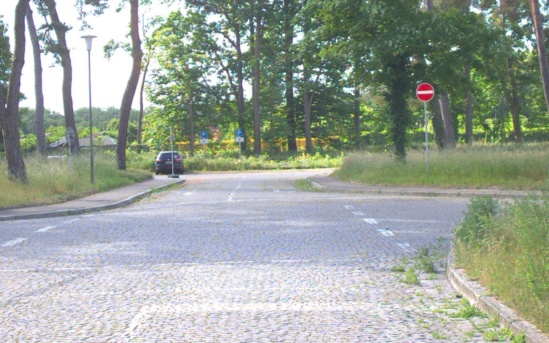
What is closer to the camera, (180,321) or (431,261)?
(180,321)

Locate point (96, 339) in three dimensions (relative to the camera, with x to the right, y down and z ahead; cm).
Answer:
(-141, 132, 985)

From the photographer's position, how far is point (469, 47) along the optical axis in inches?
1745

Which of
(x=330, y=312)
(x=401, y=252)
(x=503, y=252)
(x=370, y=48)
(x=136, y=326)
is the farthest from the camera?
(x=370, y=48)

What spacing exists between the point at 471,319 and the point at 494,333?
2.37 feet

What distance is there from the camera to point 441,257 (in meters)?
16.5

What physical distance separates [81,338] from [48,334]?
1.29 feet

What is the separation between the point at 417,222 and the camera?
76.1ft

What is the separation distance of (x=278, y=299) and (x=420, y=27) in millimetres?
31318

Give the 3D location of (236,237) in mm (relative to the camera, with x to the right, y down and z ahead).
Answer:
(-611, 1059, 20218)

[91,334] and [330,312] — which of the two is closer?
[91,334]

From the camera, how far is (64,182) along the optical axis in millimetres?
38249

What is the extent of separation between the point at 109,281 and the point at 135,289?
3.47 feet

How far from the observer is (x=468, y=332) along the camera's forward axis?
34.3ft

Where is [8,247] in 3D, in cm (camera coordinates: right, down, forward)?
(-420, 119, 1960)

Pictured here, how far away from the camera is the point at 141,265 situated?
1595 cm

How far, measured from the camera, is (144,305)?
39.2 feet

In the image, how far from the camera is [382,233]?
20567mm

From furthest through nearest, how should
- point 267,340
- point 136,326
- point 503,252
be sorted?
point 503,252 > point 136,326 > point 267,340

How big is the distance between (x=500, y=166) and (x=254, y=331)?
93.4 ft

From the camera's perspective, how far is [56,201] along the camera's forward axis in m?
34.6

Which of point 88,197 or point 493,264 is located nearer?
point 493,264

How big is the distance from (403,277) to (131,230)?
30.5 feet
